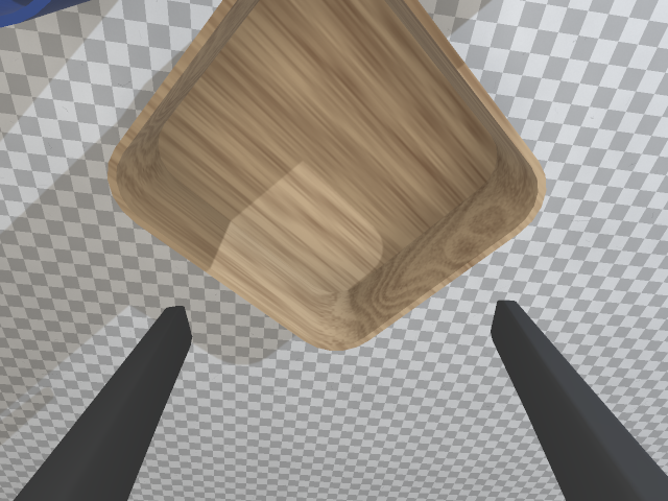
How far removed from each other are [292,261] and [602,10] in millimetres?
225

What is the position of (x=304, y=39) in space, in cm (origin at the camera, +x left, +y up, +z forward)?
(1.5, 11.0, 20.8)

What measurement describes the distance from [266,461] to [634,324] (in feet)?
1.174

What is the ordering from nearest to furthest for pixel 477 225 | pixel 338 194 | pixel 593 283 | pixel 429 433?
pixel 477 225 → pixel 338 194 → pixel 593 283 → pixel 429 433

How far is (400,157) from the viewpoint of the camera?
24.1 centimetres

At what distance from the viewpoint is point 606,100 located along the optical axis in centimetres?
22.9

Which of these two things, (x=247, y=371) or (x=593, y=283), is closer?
(x=593, y=283)

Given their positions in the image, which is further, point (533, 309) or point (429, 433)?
point (429, 433)

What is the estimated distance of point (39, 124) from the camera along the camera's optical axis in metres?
0.231

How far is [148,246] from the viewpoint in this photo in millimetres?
275

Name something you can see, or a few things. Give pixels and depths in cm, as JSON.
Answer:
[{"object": "bin", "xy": [327, 163], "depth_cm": 24.2}]

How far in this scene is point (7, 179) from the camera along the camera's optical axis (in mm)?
248

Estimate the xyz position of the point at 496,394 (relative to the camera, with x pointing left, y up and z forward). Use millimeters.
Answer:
(-146, -129, 359)

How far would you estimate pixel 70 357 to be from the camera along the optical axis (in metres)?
0.328

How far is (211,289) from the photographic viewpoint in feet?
0.966

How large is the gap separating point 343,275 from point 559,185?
0.153 m

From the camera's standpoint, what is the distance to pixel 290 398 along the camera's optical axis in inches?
14.11

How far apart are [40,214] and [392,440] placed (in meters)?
0.353
